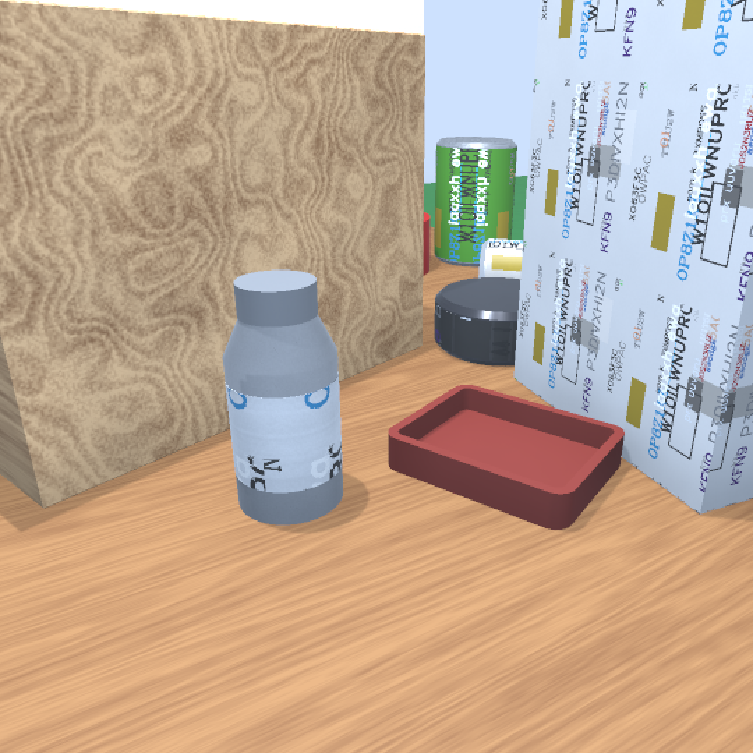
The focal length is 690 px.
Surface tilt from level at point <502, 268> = 64°
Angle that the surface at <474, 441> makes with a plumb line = 90°
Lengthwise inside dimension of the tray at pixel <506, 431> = 81 mm
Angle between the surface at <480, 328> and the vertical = 0°
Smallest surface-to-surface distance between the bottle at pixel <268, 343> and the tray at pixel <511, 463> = 25 mm
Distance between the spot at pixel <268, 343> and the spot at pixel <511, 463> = 124 mm
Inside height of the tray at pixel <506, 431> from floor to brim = 12 mm
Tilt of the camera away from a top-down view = 66°
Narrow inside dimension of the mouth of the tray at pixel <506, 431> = 61 mm
